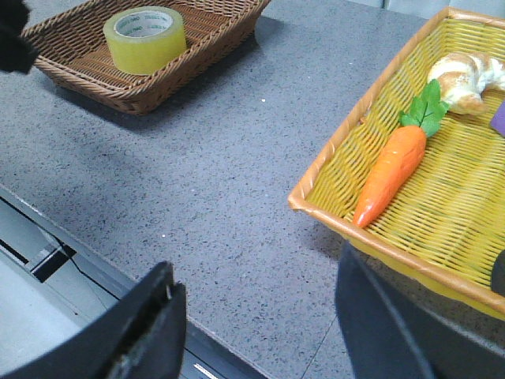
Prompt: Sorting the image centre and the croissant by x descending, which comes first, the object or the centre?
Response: the object

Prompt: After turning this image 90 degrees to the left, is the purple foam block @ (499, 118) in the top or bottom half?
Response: top

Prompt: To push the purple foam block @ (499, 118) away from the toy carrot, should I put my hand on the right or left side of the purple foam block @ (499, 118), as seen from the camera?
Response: left

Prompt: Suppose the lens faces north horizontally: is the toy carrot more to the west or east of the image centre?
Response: east

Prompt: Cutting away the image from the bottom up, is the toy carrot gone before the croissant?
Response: yes

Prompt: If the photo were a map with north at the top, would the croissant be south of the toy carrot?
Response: no

